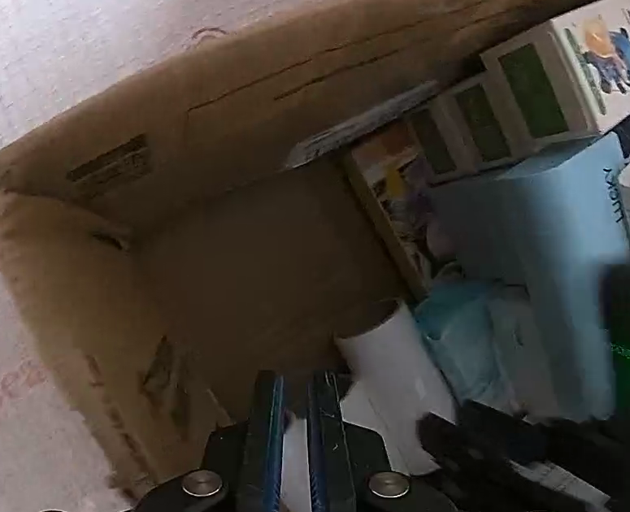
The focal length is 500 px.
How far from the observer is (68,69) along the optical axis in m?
0.286

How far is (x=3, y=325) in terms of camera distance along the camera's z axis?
0.267 meters

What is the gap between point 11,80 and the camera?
275 mm

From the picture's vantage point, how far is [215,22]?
30.4 cm
